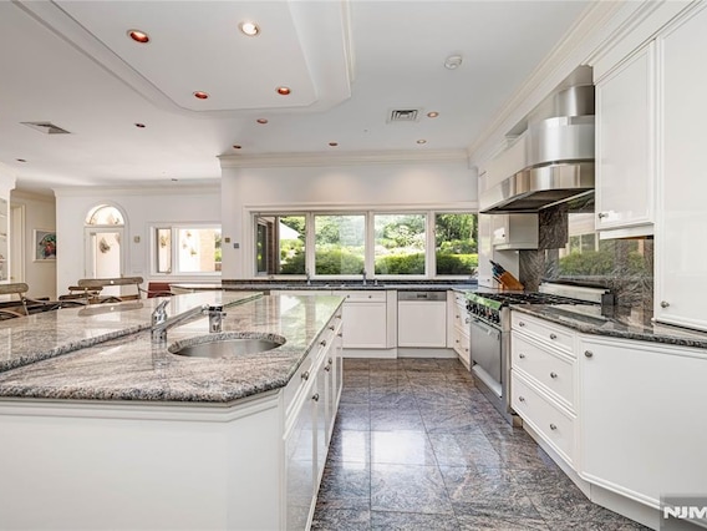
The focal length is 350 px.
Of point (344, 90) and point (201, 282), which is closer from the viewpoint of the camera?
point (344, 90)

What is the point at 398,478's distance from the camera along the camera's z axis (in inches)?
79.8

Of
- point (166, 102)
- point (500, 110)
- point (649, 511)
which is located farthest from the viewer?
point (500, 110)

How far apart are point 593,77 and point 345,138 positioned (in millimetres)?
2633

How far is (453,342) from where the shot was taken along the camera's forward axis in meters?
4.54

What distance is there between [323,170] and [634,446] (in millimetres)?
4379

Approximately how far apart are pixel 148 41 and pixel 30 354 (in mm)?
1908

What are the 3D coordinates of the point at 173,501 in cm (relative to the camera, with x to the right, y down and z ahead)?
(-47, 61, 90)

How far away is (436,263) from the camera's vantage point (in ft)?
16.9

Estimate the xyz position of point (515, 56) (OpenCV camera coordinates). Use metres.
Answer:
(1.21, -1.57, 2.70)

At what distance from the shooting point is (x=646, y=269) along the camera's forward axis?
7.56ft

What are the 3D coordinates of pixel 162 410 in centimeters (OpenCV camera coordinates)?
(-50, 38, 90)

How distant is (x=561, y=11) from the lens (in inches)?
86.9

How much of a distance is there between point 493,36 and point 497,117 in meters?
1.45

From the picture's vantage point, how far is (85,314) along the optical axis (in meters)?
1.85

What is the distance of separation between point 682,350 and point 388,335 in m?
3.26

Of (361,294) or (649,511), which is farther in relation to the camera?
(361,294)

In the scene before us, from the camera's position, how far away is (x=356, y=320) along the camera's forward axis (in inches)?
181

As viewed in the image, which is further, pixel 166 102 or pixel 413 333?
pixel 413 333

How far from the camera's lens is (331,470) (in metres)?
2.08

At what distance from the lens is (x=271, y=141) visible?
14.6 ft

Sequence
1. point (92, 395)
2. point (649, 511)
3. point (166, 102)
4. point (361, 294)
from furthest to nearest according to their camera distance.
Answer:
point (361, 294) → point (166, 102) → point (649, 511) → point (92, 395)

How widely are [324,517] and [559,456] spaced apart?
1.42 meters
